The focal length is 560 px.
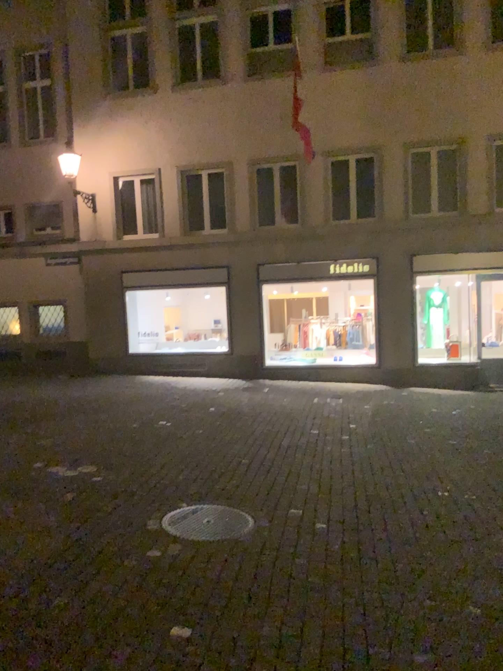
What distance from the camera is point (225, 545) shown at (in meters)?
4.06

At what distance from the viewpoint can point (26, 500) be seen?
4.48 m

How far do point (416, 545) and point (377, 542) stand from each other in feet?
0.94

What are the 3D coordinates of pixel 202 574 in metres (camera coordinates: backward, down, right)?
(-3.62, 1.59, -0.31)

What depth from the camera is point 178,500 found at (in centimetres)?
473

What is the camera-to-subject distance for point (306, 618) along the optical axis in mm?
3145

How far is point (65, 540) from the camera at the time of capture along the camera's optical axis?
3.93 meters

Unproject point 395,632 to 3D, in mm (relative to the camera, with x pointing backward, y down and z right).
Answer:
(-3027, 1638, 784)

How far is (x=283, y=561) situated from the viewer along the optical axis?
12.6 feet

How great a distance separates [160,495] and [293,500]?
3.80ft

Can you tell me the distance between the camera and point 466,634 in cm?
300

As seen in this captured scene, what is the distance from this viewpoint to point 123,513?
4418 mm

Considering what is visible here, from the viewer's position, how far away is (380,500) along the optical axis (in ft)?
16.4

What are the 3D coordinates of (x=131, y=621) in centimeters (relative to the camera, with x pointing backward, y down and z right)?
(-306, 160, -65)
